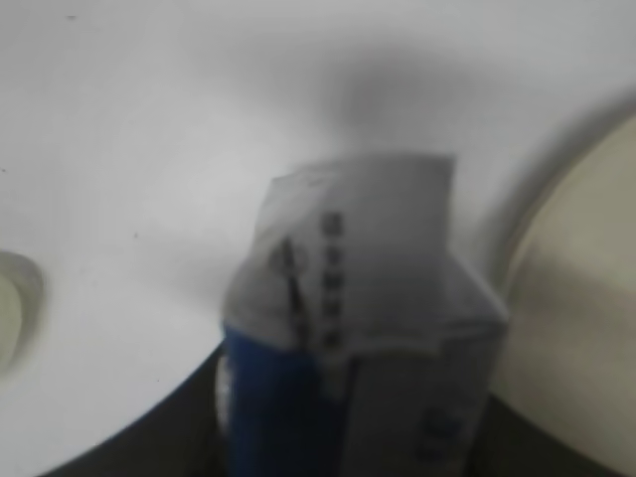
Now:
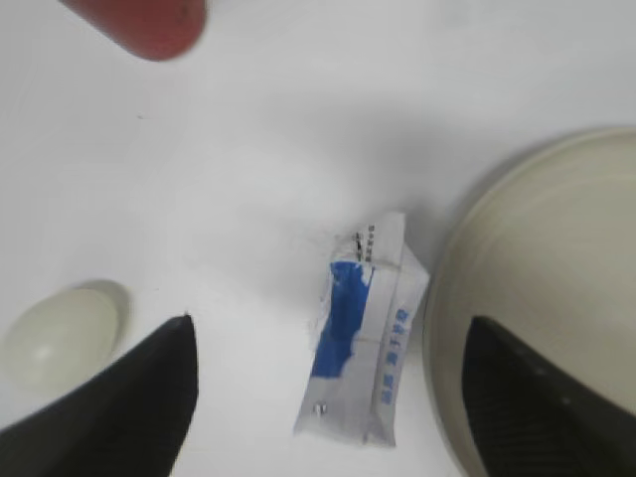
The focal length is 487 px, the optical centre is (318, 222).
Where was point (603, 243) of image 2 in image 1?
out of view
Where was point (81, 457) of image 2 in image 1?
on the gripper
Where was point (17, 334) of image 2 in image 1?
out of view
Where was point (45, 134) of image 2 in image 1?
out of view
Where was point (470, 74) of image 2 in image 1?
out of view
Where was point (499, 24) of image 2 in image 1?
out of view
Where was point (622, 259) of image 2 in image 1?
out of view
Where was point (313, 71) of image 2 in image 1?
out of view
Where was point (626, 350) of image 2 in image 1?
out of view
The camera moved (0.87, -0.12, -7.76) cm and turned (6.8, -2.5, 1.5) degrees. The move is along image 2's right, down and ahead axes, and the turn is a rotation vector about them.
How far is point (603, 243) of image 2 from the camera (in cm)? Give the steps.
Match in image 1: out of view, so can't triangulate
Estimated depth ≈ 24.4 cm
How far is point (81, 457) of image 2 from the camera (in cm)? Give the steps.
Match in image 1: it moves with the camera, so can't triangulate
Estimated depth ≈ 6.8 cm
